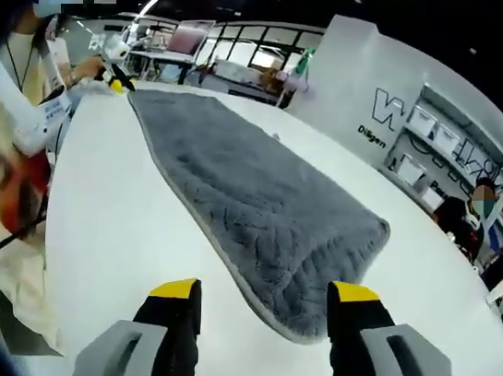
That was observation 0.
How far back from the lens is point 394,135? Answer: 2.001 metres
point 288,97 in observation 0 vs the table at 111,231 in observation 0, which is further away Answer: point 288,97 in observation 0
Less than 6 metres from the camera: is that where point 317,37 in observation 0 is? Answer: yes
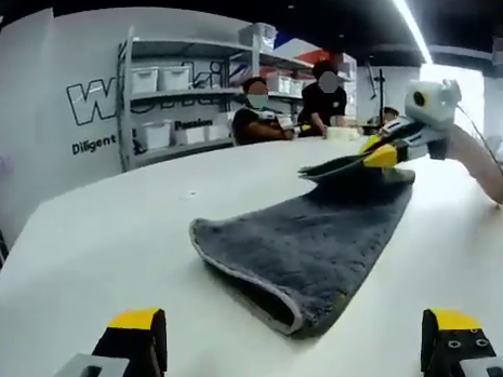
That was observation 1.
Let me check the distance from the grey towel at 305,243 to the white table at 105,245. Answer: 0.288 metres
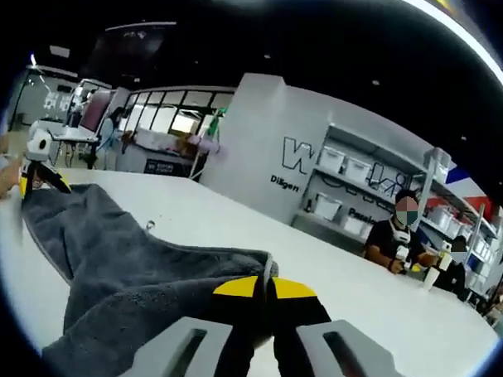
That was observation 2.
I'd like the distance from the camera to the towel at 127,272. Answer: 0.204 metres
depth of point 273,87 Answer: 2.591 metres
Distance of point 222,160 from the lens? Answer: 2.835 metres
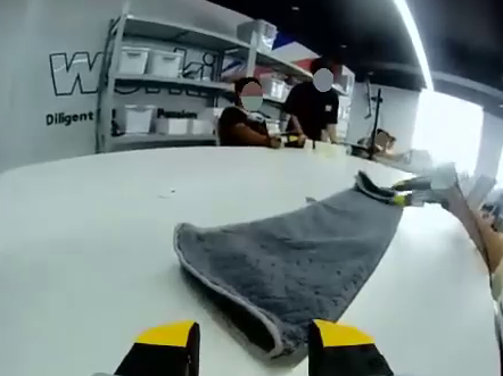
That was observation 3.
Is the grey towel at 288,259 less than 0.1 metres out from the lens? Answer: no
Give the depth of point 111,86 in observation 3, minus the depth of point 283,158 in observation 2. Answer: -1.064 metres
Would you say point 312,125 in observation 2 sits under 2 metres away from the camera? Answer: no
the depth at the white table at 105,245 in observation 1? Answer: 0.288 metres
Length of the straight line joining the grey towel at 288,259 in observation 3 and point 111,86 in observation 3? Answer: 1.981 metres
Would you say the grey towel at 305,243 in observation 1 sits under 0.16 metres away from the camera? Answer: no
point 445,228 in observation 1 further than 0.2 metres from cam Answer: yes
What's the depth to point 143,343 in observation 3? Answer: 0.077 metres
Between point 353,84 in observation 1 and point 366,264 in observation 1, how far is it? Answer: 5.342 metres
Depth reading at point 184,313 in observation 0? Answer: 0.066 metres
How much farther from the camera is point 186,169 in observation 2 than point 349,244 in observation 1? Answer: 2.524 metres
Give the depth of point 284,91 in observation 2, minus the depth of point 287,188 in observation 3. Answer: 2.025 metres
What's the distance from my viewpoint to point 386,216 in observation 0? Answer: 0.380 metres
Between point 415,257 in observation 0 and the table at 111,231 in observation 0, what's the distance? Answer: 0.474 metres
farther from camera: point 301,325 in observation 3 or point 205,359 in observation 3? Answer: point 301,325 in observation 3
